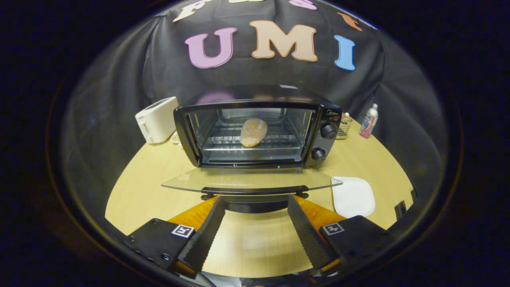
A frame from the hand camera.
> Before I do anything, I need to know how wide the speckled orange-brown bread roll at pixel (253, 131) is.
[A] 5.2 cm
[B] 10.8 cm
A
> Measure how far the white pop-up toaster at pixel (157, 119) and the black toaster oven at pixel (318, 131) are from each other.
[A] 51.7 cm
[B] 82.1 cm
A
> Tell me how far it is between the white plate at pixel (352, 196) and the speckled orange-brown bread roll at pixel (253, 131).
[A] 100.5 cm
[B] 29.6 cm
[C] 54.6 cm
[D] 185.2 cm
B
